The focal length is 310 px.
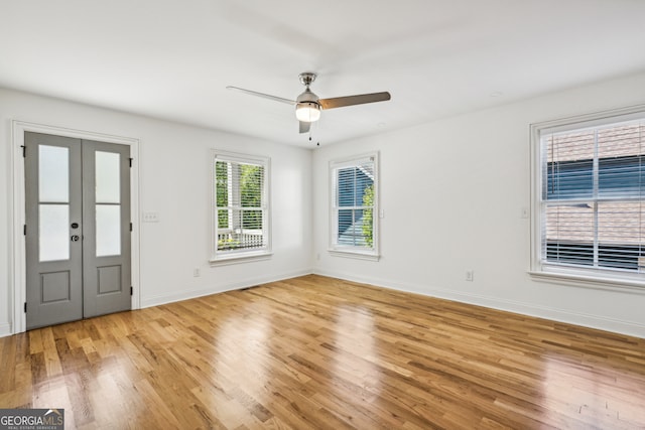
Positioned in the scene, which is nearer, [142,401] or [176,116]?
[142,401]

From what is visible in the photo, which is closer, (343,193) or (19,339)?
(19,339)

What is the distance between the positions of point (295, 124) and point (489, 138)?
269cm

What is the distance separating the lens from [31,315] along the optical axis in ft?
11.4

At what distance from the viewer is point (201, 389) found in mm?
2262

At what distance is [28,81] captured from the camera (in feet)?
10.3

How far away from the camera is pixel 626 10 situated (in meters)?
2.12

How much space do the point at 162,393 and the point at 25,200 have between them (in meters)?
2.85

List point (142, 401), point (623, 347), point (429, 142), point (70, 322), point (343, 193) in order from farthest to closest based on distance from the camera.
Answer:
point (343, 193) > point (429, 142) > point (70, 322) > point (623, 347) > point (142, 401)

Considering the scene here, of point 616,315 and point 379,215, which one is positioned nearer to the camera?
point 616,315

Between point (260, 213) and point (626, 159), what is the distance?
5.00 m

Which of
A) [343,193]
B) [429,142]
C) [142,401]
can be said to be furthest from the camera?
[343,193]

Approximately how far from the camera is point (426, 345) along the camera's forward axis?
9.72 ft

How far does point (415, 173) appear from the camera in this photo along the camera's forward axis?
4.88m

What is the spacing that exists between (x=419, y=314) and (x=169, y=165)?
13.1 ft

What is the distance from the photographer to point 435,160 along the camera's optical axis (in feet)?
15.2

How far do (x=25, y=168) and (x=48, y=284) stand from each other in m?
1.32

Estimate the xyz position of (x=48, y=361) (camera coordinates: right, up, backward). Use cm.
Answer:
(-238, -127, -272)

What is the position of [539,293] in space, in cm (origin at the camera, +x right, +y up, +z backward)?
(259, -94, -372)

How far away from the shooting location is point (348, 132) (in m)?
5.25

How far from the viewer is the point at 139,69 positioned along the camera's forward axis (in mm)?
2938

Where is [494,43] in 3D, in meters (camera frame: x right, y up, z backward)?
(1.40, 1.39, -2.54)

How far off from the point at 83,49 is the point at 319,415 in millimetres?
3332
